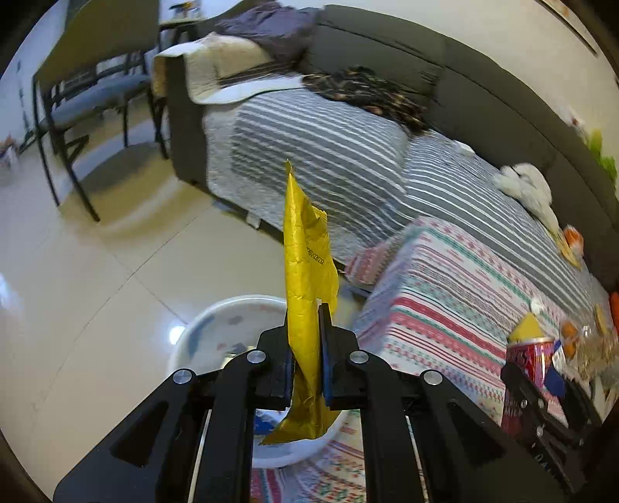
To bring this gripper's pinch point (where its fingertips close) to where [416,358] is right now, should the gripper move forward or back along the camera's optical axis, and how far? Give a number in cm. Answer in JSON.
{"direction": "forward", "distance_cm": 10.5}

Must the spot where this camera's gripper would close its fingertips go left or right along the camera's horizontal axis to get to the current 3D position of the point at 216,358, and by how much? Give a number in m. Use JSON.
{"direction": "left", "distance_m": 0.133}

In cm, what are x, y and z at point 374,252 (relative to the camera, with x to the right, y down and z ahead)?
(13.4, -0.1, 48.2)

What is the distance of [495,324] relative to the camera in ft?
0.925

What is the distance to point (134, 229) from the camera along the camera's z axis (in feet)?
2.081

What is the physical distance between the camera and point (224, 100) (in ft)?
1.591

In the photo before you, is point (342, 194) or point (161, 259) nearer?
point (342, 194)

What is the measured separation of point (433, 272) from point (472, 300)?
8.3cm

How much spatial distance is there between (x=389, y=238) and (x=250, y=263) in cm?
38.0

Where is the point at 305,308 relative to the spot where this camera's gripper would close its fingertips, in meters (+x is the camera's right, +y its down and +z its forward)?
(-0.002, -0.013, -0.040)

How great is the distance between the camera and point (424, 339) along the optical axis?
0.251m

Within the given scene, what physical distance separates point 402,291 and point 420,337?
0.071m

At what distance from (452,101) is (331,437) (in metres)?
1.002

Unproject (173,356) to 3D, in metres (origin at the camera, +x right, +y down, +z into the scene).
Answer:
(-0.138, 0.106, 0.196)

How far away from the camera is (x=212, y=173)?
646 mm

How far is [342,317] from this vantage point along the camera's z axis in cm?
60.5

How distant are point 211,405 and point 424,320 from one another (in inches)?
10.82

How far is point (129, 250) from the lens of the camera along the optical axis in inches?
23.01

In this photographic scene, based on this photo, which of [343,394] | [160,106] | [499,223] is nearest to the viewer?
[343,394]

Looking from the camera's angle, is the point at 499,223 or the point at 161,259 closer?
the point at 499,223

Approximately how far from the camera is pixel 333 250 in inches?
24.16

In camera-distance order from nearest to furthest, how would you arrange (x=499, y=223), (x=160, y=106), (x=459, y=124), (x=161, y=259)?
(x=499, y=223) < (x=161, y=259) < (x=459, y=124) < (x=160, y=106)

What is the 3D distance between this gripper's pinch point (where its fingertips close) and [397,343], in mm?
170

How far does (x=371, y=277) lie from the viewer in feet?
1.657

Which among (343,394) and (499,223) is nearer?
(343,394)

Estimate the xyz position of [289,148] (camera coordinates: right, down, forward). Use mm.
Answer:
(-45, -229, 490)

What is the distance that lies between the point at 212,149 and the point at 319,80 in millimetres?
415
